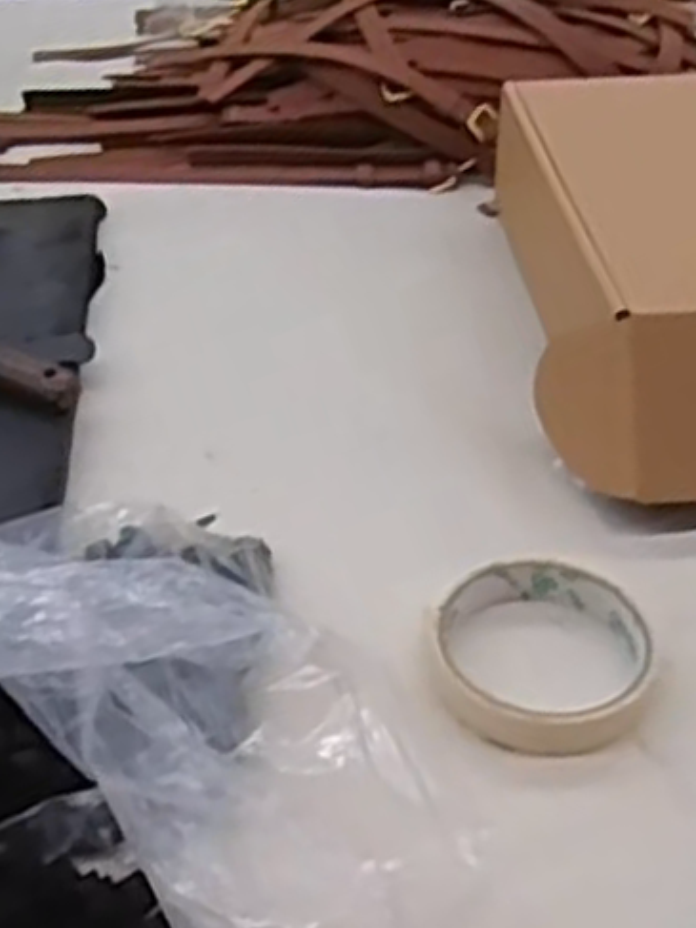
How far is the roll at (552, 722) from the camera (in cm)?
50.6
